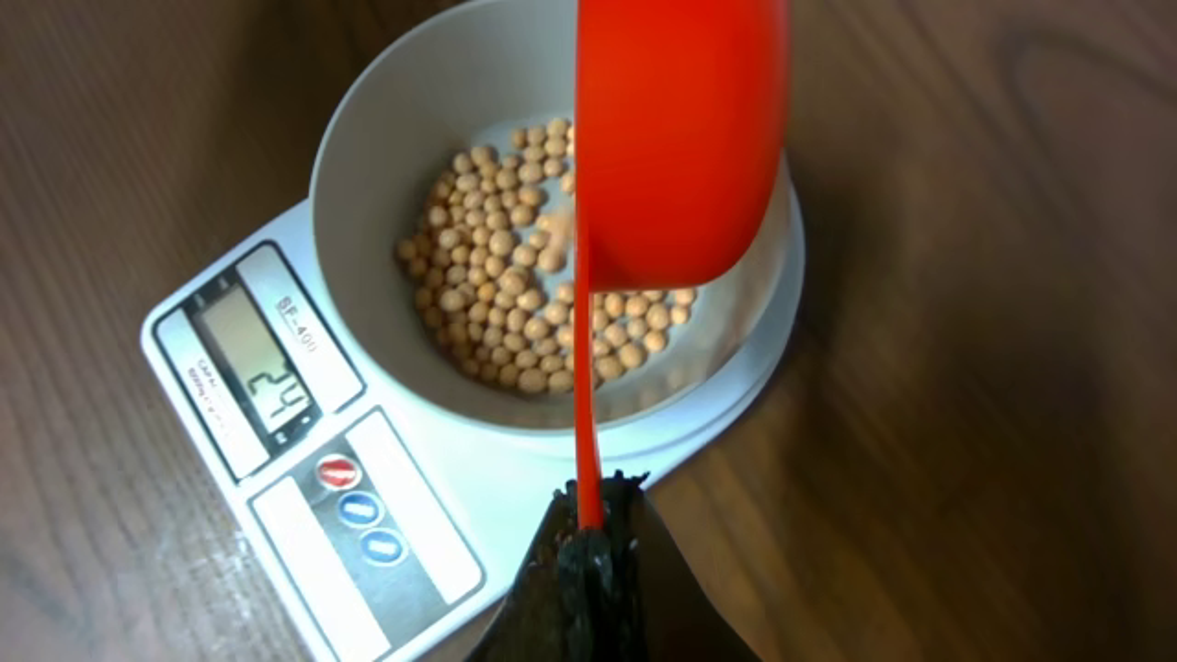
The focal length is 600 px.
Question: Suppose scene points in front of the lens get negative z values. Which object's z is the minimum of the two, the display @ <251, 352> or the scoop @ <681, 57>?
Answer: The display.

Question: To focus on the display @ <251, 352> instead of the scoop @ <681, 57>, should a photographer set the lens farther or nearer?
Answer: Farther.

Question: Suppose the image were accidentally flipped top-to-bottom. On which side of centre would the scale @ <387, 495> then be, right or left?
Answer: Left.

